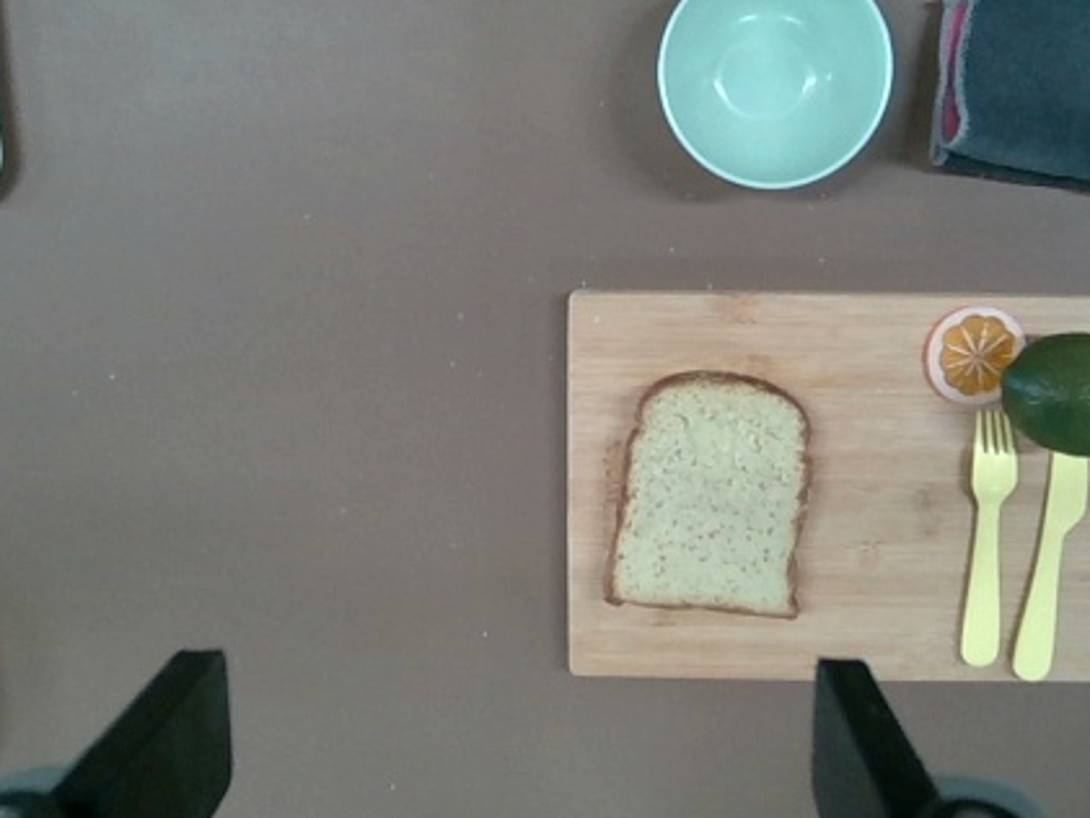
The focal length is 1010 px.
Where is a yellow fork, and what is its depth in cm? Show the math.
Location: (995, 449)
Edges: (982, 664), (997, 411)
Apparent size = √((997 − 982)² + (664 − 411)²) = 253 px
Real size ≈ 15.7 cm
Depth = focal length × real size ÷ apparent size = 1010 × 15.7 ÷ 253 = 62.7 cm
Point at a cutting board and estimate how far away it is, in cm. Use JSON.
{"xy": [886, 531], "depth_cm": 59.5}
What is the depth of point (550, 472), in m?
0.61
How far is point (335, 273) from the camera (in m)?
0.59
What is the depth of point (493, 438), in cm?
60.7
